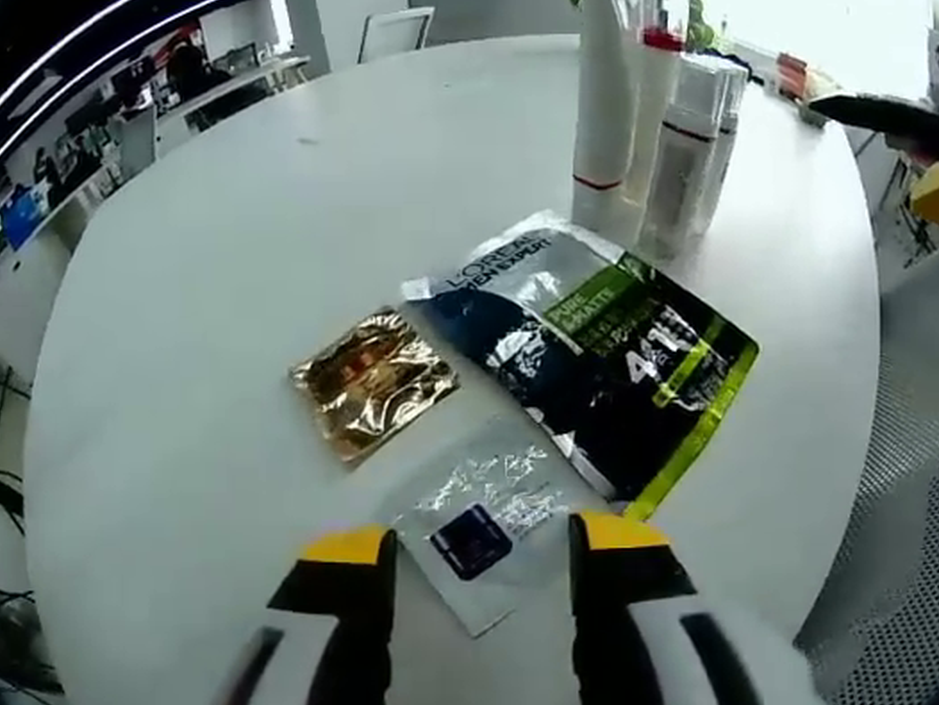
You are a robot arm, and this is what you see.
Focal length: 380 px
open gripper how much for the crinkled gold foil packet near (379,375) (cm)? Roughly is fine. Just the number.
6
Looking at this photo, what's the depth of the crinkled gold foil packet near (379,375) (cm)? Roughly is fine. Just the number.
17
